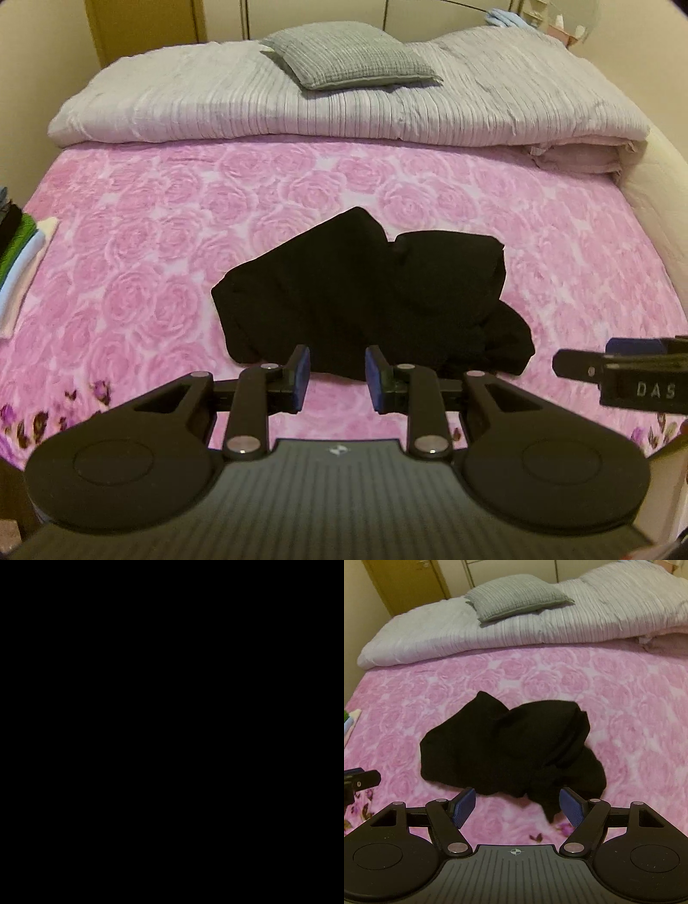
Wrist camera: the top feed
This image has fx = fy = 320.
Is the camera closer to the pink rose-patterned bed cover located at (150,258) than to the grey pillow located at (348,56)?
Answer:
yes
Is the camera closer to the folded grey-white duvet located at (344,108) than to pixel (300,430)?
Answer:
no
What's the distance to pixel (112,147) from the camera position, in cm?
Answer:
71.3 centimeters
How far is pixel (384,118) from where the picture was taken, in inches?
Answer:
27.8 inches
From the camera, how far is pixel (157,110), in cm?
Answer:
65.8 centimeters
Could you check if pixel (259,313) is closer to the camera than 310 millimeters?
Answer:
no
